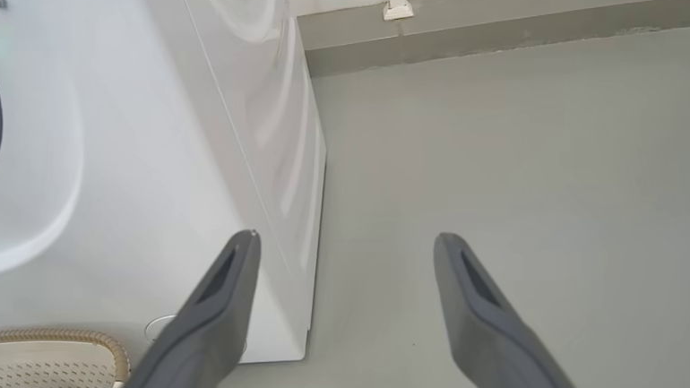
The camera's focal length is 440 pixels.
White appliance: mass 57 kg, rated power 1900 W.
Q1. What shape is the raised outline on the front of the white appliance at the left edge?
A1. Curved, like part of a circle.

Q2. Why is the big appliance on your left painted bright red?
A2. It isn't red; it's white.

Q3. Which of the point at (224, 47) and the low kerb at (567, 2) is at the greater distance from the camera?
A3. the low kerb at (567, 2)

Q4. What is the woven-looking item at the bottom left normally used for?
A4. It looks like a basket, which is normally used for holding or carrying things such as laundry.

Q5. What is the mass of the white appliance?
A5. The white appliance has a mass of 57 kg.

